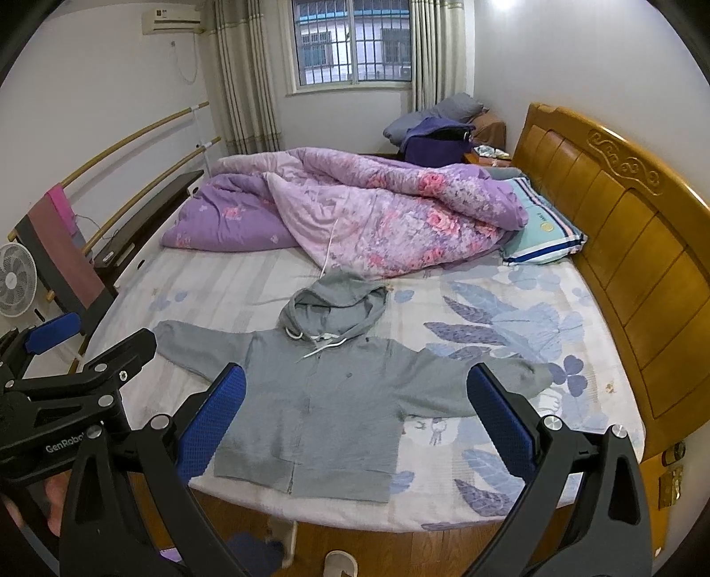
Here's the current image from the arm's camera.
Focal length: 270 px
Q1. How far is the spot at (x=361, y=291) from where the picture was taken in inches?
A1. about 35 in

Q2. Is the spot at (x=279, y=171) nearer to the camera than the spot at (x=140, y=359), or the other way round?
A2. the spot at (x=140, y=359)

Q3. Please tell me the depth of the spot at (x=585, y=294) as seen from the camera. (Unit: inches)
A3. about 31 in

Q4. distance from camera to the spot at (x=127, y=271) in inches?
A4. about 58 in

